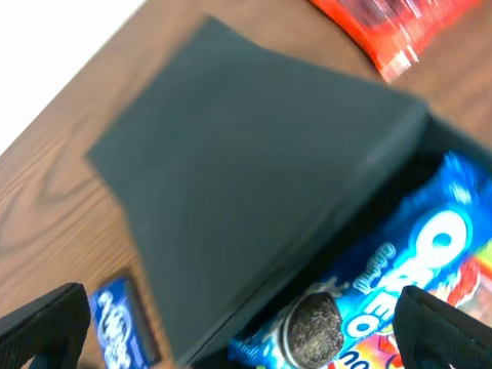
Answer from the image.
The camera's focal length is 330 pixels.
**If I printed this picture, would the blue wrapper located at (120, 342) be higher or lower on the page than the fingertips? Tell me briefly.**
In the picture, the blue wrapper located at (120, 342) appears lower than the fingertips.

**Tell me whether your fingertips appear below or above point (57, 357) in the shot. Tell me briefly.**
In the shot, the fingertips are above point (57, 357).

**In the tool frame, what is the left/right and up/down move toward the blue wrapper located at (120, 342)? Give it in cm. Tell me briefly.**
Go 9.4 cm to the left and 15.7 cm down.

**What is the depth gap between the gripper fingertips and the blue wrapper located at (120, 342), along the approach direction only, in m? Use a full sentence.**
The fingertips would draw even with the blue wrapper located at (120, 342) after a forward move of 0.110 m.

